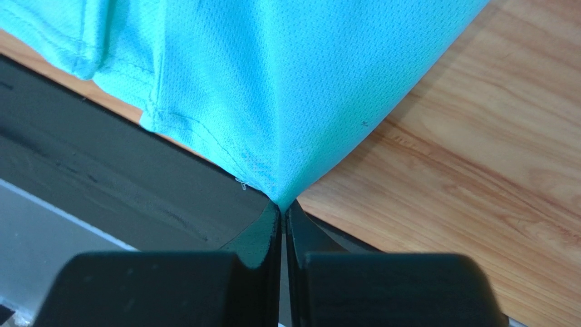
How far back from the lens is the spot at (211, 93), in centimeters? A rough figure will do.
13 centimeters
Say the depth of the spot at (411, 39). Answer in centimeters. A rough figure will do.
10 centimeters
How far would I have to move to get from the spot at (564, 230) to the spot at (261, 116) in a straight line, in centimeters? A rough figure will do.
13 centimeters
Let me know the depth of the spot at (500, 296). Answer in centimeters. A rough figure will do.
15 centimeters
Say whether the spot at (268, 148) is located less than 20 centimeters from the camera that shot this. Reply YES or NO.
YES
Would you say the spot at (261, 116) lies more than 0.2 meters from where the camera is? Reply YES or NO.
NO
